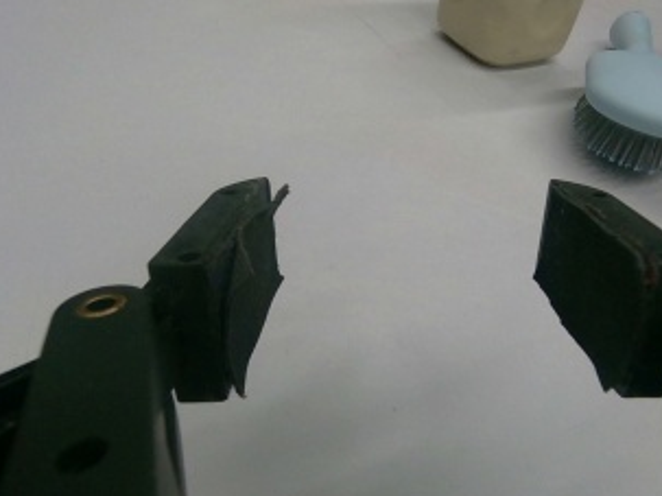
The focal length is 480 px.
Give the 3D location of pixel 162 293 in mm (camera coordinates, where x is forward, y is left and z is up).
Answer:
(79, 27, -7)

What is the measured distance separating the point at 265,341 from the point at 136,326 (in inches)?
3.68

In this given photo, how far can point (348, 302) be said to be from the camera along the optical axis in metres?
0.176

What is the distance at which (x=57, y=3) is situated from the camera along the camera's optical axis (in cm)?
34.0

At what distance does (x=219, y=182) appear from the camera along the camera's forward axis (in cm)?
22.0

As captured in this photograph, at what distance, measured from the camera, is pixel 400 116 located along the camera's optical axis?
27.2 centimetres

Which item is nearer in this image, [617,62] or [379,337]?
[379,337]

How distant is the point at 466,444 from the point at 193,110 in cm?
21.2

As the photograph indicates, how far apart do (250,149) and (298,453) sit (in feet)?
0.493

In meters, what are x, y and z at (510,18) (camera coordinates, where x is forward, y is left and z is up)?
(0.295, -0.117, 0.150)

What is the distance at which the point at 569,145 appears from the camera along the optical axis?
10.41 inches

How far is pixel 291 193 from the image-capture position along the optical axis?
21.8 centimetres

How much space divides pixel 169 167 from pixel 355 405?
0.141 metres

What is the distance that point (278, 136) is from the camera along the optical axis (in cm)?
24.9

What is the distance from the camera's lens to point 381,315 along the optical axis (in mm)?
173

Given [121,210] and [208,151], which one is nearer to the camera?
[121,210]

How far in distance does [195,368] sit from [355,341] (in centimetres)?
8.7

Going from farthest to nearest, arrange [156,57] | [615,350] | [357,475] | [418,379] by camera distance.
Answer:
[156,57] → [418,379] → [357,475] → [615,350]

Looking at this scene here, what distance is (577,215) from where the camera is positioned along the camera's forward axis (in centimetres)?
8.9

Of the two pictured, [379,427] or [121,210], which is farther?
[121,210]

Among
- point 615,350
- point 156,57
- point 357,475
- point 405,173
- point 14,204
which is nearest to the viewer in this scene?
point 615,350

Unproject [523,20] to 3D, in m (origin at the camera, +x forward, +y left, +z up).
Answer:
(0.298, -0.127, 0.150)

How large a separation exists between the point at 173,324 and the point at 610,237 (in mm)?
77
